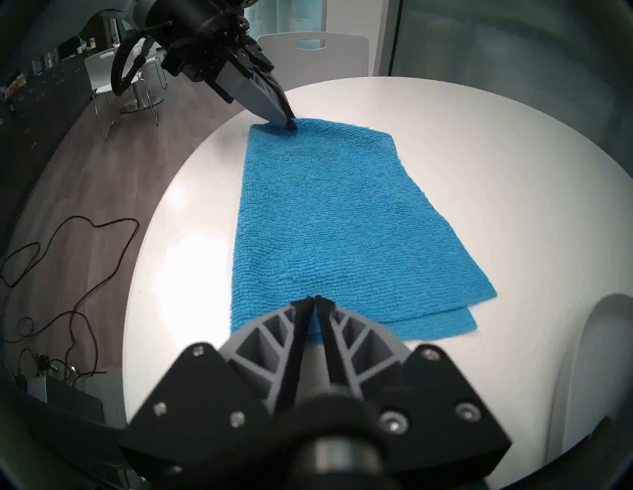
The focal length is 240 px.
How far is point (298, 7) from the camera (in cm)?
156.4
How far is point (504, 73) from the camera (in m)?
0.642
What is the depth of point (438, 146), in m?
0.262
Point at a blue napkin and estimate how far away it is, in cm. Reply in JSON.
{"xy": [335, 222], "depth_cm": 16.4}
